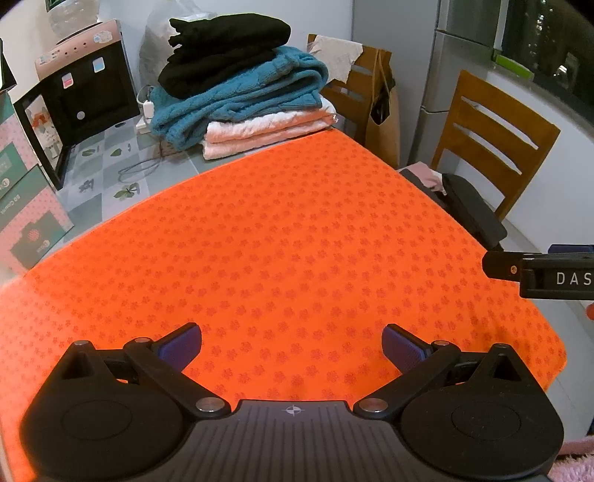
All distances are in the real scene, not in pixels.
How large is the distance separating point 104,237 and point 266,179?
29.0cm

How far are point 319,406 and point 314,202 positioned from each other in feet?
1.22

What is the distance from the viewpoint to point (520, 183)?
2.170 feet

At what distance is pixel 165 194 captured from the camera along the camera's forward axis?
1.436 ft

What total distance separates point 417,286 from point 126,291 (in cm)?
37.8

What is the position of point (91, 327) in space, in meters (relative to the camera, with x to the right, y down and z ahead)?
(-0.268, 0.088, 0.293)

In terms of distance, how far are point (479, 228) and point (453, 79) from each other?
29.69 inches

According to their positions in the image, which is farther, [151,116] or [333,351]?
[151,116]

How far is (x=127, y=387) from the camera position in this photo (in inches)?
2.41

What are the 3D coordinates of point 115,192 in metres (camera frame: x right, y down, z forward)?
(-0.349, -0.135, 0.456)

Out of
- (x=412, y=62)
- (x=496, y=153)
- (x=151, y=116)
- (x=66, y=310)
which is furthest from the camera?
(x=412, y=62)

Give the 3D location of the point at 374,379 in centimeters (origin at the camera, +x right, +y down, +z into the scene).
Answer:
(8.3, 12.1, 26.0)

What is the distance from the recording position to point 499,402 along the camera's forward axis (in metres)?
0.05

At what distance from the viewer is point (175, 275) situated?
0.34 meters

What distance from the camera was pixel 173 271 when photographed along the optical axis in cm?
34.3

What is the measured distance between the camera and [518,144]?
2.075 feet

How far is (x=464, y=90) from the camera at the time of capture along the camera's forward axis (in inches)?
28.15

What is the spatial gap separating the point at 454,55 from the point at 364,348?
1203mm

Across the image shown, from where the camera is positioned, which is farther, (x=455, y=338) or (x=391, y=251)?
(x=391, y=251)

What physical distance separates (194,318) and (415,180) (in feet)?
2.60

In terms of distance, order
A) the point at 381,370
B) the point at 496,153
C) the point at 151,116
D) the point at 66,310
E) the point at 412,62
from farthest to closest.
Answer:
1. the point at 412,62
2. the point at 496,153
3. the point at 151,116
4. the point at 66,310
5. the point at 381,370

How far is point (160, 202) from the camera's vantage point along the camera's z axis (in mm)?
425

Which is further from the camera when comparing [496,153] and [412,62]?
[412,62]
